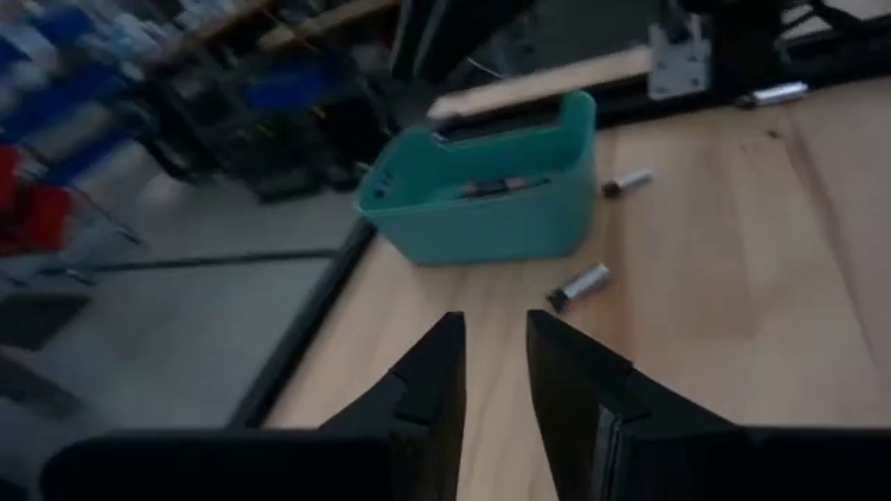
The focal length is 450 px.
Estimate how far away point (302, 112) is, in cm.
232.7
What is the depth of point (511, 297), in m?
0.36
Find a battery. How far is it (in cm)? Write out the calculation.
Location: (592, 279)
Edge pixels: (551, 305), (607, 269)
Size in the image = √((607 - 551)² + (305 - 269)²) = 67 px
Physical size ≈ 4.9 cm
Depth = focal length · physical size / size in the image = 450 · 4.9 / 67 = 32.9 cm
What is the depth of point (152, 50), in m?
2.89
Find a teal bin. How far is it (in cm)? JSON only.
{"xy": [526, 223], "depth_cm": 33.9}
